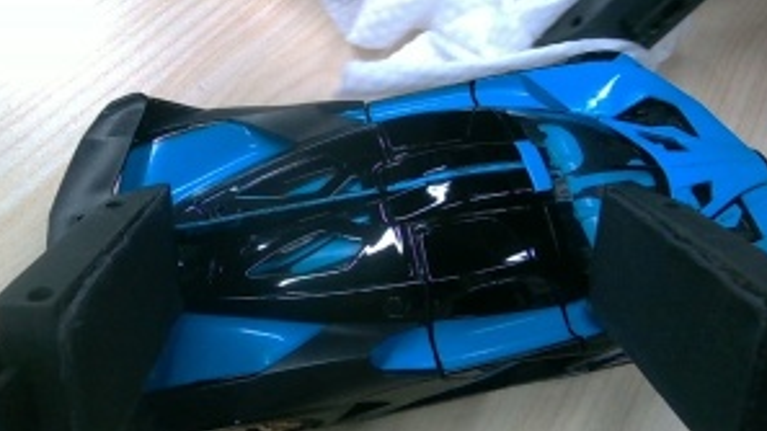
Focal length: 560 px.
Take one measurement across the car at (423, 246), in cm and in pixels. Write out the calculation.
Physical size: about 6.0 cm
Edges: (410, 93), (437, 402)
Size in the image = sqrt((437 - 410)^2 + (402 - 93)^2) = 310 px
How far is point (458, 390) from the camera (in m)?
0.105
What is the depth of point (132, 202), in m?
0.080
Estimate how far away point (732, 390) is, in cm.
6.1
